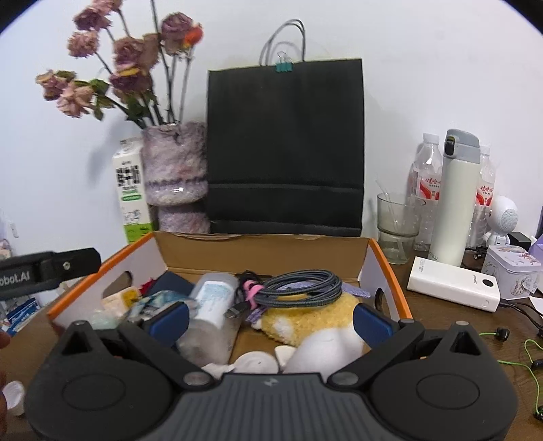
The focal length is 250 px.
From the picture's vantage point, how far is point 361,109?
0.299 m

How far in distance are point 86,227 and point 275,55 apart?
0.744 metres

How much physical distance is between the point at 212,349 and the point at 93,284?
0.549ft

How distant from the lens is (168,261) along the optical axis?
1.261 ft

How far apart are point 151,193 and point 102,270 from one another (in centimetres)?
20.4

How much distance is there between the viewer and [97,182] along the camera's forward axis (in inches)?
23.08

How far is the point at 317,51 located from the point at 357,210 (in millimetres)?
316

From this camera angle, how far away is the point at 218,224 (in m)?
0.428

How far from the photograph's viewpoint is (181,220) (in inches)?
17.60

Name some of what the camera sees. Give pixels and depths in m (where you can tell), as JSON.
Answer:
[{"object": "white flask", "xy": [456, 197], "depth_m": 0.292}, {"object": "orange-edged cardboard box", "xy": [368, 268], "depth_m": 0.305}, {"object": "glass", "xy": [397, 227]}, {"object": "white round puck", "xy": [255, 363], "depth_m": 0.212}, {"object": "clear bottle", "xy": [212, 305]}, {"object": "tin", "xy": [512, 271]}]

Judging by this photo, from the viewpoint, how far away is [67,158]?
0.578 m

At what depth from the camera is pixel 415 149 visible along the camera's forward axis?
1.334 feet

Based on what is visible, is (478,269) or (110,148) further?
(110,148)

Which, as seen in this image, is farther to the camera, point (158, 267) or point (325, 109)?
point (158, 267)

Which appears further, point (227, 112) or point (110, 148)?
point (110, 148)

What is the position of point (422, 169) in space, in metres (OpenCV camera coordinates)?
(0.269, -0.135, 0.380)

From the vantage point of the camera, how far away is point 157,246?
0.368 metres

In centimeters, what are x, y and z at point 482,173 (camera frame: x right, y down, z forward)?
(41.0, -14.0, 34.9)
